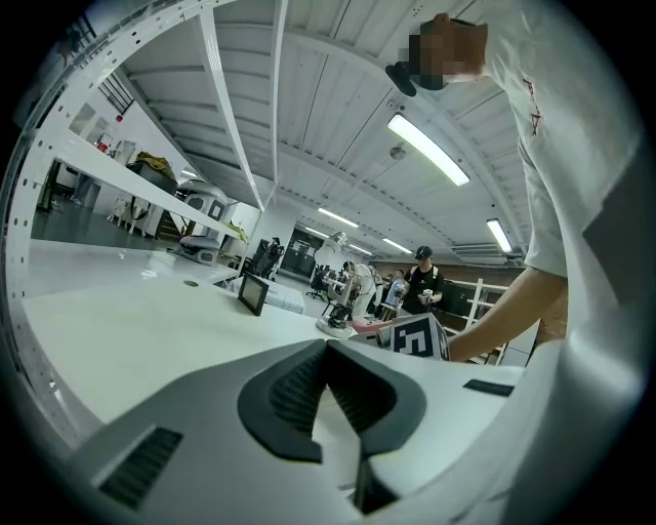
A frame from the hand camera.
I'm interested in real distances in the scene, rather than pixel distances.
The distance of the point at x=459, y=299 from the point at x=207, y=182 is about 5.46 meters.
Taking depth into account, the point at x=424, y=209 and the point at x=300, y=295 are 3.08 meters apart.
The vector from the point at x=370, y=231 to the point at x=239, y=158 has a length of 4.45 meters.
The depth of the point at x=300, y=295 is 1.57 meters.
The point at x=459, y=299 is at a depth of 3.28 meters.
When the point at x=424, y=209 and the point at x=239, y=158 are compared by camera distance, the farther is the point at x=424, y=209.
The point at x=370, y=231 sits 4.74 meters from the camera.
From where the picture was taken, the point at x=335, y=195 is about 3.78 meters away.
